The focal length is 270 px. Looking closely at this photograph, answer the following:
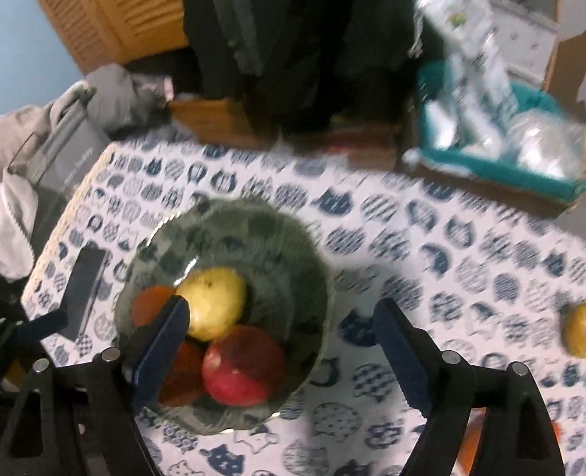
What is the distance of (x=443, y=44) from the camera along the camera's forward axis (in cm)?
29.6

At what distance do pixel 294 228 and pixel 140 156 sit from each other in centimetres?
34.2

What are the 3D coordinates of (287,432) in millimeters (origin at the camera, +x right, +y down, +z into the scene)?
(-2, 176, 198)

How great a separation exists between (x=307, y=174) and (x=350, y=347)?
0.669 ft

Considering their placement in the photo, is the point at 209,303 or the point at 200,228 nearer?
the point at 209,303

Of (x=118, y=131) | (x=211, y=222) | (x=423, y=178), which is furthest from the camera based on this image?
(x=118, y=131)

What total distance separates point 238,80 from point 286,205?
1.187ft

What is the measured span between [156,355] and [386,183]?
0.28m

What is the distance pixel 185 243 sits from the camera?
0.34m

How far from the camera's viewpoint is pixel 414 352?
0.08 m

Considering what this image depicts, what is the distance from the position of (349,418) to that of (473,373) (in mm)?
170

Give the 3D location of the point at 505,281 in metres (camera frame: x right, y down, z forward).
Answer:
(0.234, 0.049, 0.228)

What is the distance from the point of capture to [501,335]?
8.19 inches

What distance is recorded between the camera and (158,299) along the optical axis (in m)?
0.25

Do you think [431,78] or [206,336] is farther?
[431,78]

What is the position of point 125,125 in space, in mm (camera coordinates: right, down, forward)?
(-489, -327, 632)

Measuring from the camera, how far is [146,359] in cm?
7.1

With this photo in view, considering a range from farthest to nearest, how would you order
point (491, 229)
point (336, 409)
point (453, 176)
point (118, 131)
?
point (118, 131) > point (453, 176) > point (491, 229) > point (336, 409)

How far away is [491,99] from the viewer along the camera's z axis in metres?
0.31

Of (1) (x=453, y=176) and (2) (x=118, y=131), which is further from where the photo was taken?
(2) (x=118, y=131)

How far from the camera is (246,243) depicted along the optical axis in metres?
0.32

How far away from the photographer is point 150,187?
386 millimetres

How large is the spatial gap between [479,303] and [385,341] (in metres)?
0.20
